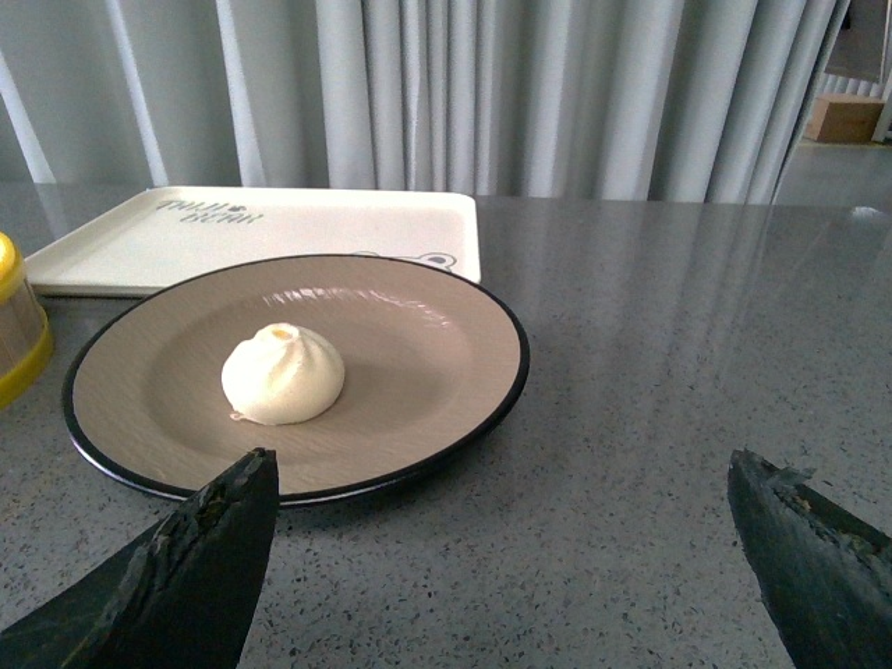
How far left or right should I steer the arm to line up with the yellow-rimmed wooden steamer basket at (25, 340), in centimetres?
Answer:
26.0 centimetres to the left
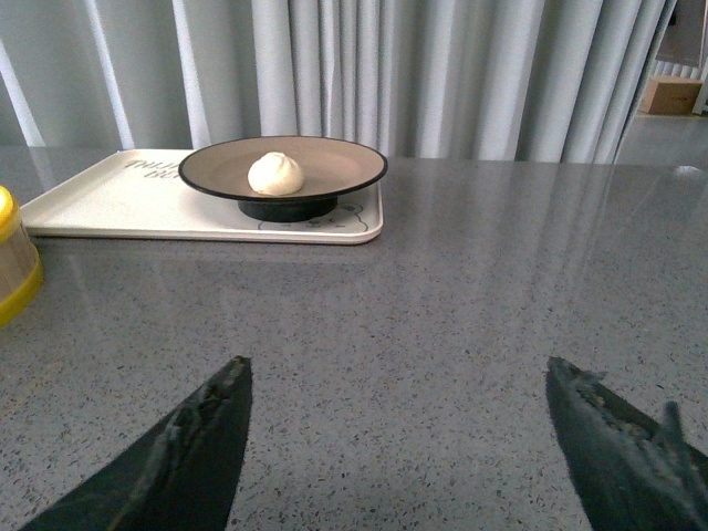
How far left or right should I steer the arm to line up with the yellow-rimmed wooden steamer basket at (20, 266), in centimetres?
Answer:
26.0 centimetres to the left
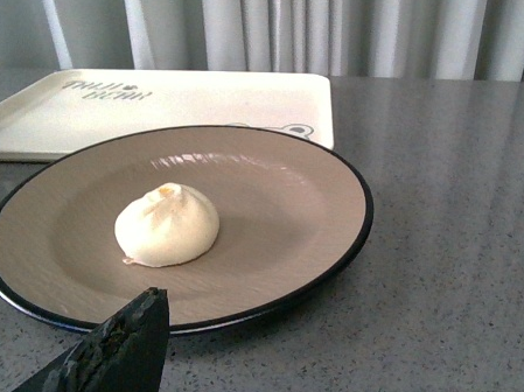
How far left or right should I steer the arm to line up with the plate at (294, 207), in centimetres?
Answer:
1.9 centimetres to the left
